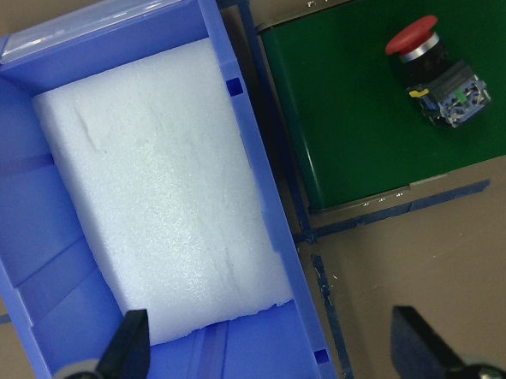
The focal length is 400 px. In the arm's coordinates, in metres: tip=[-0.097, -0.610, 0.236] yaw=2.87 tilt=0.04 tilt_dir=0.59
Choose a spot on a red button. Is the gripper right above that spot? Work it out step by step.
Red button: pixel (417, 32)
Going straight down, the gripper lands at: (256, 206)
Offset right in the image: about 0.112 m
Offset up in the image: about 0.138 m
Image right, in the arm's axes = (cos(yaw), sin(yaw)) = (cos(2.87), sin(2.87)) = (-0.963, 0.268)
Image up, in the arm's axes = (-sin(yaw), cos(yaw)) = (-0.268, -0.963)
Move = offset right * image right + offset up * image up = 0.112 * (-0.963, 0.268) + 0.138 * (-0.268, -0.963) = (-0.145, -0.103) m
Target = tip + move = (-0.097, -0.610) + (-0.145, -0.103) = (-0.242, -0.713) m
Distance to move = sqrt((-0.145)^2 + (-0.103)^2) = 0.178 m
Lined up (within 0.02 m)? 0.178 >= 0.02, so no
